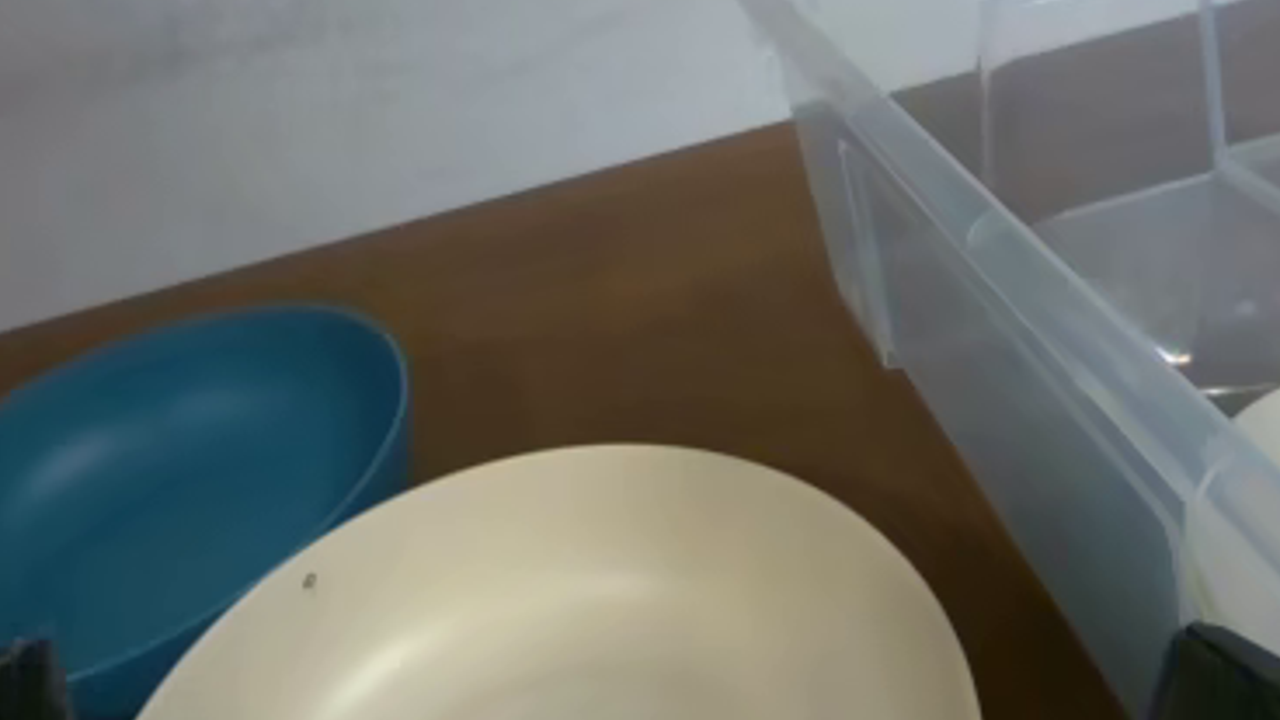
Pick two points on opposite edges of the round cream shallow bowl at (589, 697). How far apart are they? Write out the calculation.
True size ≈ 19.6 cm
Opposite edges: (165, 681), (968, 681)
Size in the image = 968 − 165 = 803 px
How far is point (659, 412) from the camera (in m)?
0.426
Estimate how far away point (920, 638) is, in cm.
25.4
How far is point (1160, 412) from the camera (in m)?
0.163
